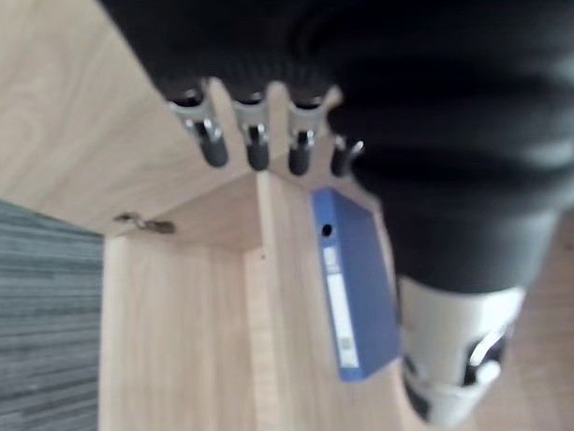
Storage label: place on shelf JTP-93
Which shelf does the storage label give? The label gives shelf JTP-93.
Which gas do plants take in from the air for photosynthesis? Carbon dioxide
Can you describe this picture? A black and silver robotic hand reaches over an open, light wood cabinet that holds a ring binder, with grey striped flooring off to the side.
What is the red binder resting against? The binder in view is blue, not red, and it sits in a light wooden cabinet.
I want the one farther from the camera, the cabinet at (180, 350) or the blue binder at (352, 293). cabinet
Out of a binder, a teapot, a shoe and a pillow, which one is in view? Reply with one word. Binder
